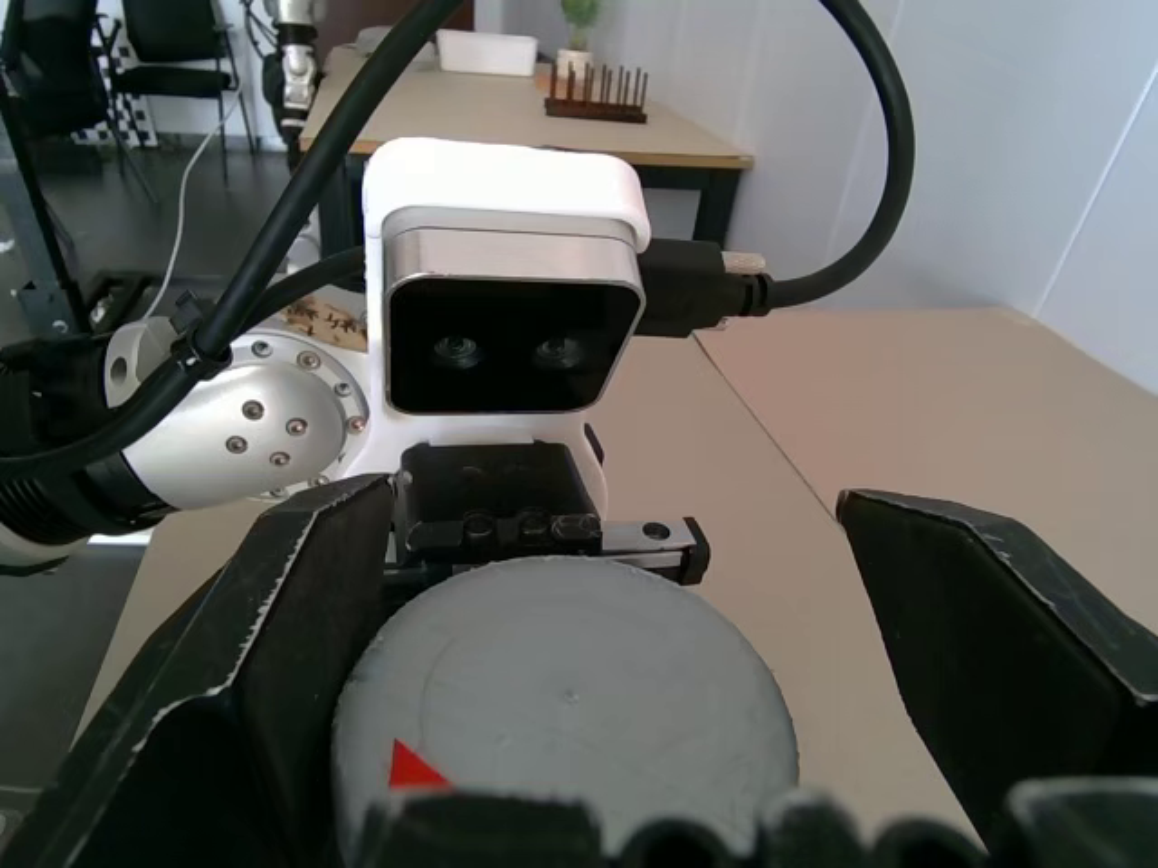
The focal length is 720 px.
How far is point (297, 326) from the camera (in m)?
0.201
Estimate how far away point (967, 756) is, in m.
0.074
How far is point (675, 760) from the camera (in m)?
0.074
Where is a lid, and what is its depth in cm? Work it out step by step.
Position in the image: (565, 715)
Edges: (339, 704), (784, 704)
Apparent size = 784 − 339 = 445 px
True size ≈ 4.9 cm
Depth = focal length × true size ÷ apparent size = 720 × 4.9 ÷ 445 = 7.9 cm
